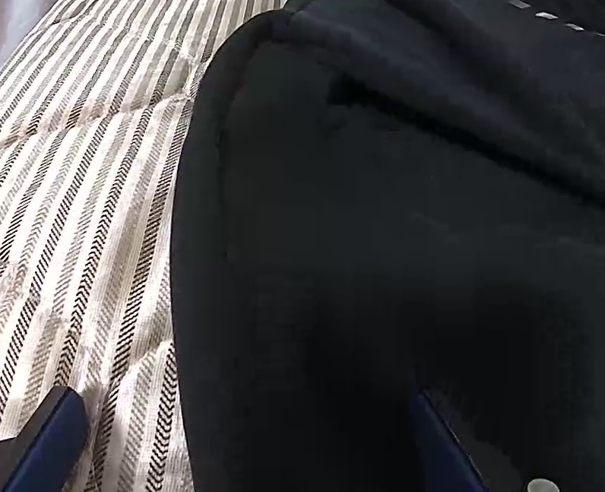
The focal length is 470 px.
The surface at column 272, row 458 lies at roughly 9.1 centimetres from the camera.
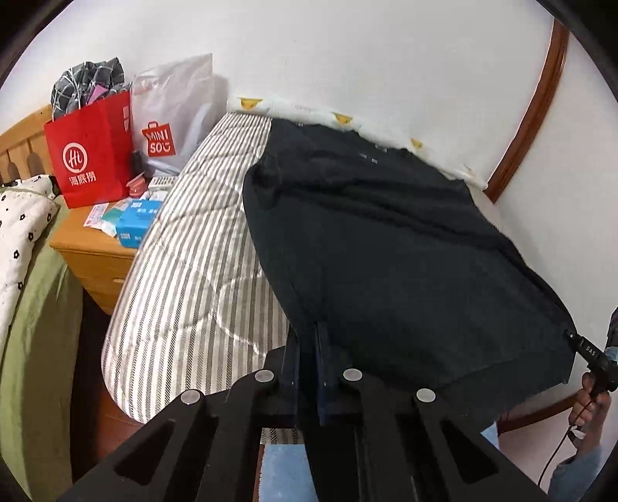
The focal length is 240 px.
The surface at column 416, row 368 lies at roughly 17.2 centimetres from the camera.
